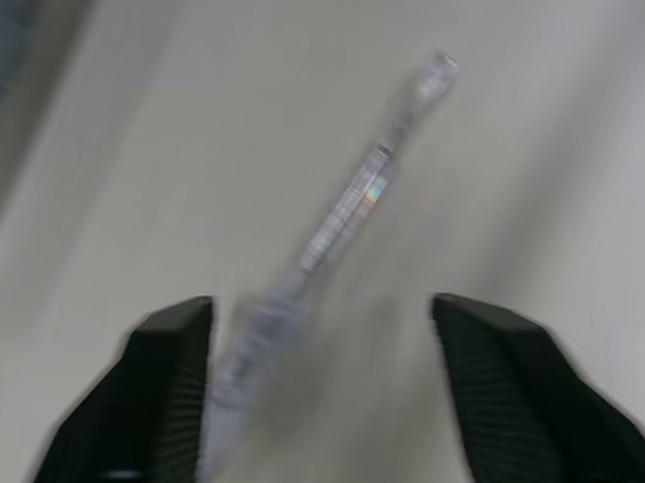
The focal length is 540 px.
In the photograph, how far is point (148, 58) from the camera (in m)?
0.11

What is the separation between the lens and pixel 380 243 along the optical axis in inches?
4.31

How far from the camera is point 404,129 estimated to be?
0.11 meters

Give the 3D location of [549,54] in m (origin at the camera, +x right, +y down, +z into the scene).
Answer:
(0.043, -0.036, 0.108)

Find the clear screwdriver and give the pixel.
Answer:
[371, 188]

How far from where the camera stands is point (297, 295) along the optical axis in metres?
0.11

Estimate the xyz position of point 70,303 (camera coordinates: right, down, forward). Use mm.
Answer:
(-53, 13, 110)

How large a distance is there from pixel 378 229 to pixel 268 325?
0.03 m

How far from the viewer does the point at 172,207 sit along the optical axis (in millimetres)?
110

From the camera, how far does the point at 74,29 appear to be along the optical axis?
106 millimetres

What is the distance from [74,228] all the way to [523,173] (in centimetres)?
9.1

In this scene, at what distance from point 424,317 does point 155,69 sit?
0.07 metres

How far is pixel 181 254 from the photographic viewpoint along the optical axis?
11.0 cm

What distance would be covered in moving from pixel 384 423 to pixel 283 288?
0.03 meters

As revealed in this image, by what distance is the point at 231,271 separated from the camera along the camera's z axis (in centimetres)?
11.0
